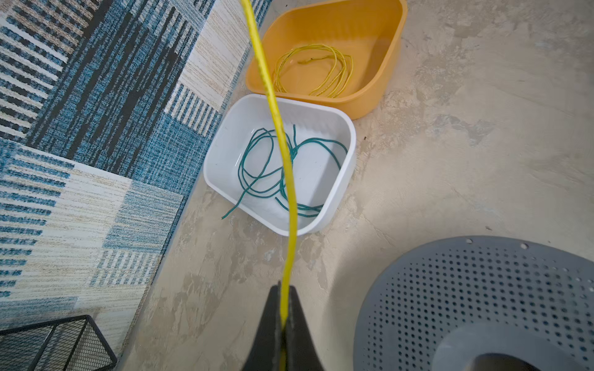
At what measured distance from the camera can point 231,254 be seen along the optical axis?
36.0 centimetres

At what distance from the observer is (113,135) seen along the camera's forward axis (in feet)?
1.228

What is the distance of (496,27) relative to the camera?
0.262 metres

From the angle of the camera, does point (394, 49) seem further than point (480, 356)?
Yes

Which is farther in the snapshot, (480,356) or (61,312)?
(61,312)

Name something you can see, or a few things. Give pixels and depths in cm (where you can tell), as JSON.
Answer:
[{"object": "white tub", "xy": [350, 154], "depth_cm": 23.8}, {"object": "green cable", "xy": [257, 167]}, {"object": "yellow cable", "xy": [273, 106]}]

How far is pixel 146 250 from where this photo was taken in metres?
0.452

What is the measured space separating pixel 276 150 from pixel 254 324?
257 mm

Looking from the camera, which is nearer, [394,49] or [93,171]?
[394,49]

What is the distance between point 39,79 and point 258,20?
1.534 ft

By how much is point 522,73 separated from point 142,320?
2.298ft

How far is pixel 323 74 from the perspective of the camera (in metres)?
0.376

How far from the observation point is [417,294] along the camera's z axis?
16.8cm

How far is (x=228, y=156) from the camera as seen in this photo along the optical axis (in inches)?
15.60

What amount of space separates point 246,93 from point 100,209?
358 mm

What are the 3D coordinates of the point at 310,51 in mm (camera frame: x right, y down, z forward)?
(50, -235, 408)

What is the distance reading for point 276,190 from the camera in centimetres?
34.6

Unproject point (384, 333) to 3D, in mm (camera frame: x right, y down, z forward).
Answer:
(82, 119, 172)
